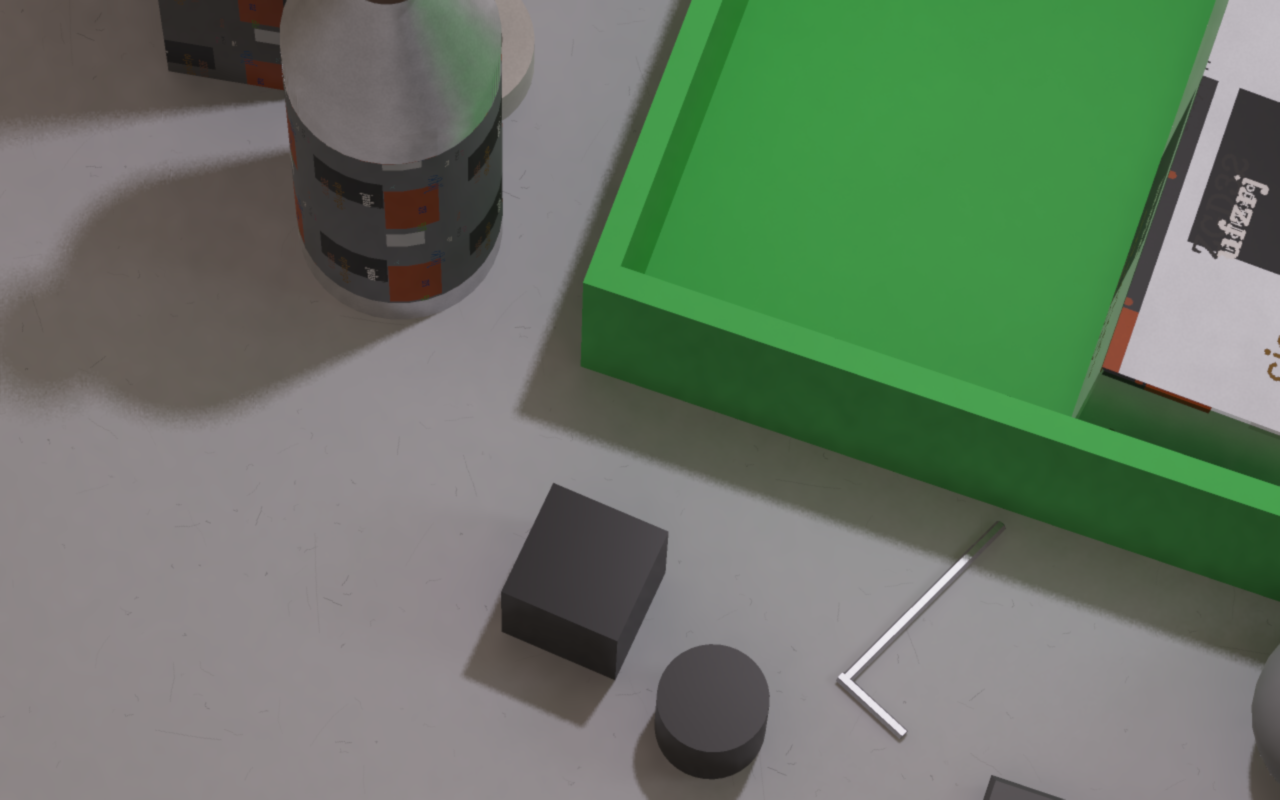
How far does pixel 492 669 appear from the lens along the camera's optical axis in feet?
5.860

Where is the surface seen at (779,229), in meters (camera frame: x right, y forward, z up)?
(0.047, 1.841, 0.058)

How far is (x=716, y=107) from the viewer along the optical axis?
6.090 feet

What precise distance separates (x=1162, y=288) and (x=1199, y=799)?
0.554 ft

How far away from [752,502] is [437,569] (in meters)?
0.107

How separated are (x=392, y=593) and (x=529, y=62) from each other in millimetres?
190

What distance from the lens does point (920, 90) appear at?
6.103ft

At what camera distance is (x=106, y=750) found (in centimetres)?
177.3

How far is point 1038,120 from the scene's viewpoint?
6.093 ft

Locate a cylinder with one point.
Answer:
[711,711]

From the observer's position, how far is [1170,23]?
1871mm

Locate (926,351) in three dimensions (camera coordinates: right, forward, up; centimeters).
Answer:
(9.6, 182.6, 1.6)

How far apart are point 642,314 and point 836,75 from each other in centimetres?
14.6

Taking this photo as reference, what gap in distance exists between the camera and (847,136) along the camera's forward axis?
1.853 metres

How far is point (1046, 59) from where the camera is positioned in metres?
1.865
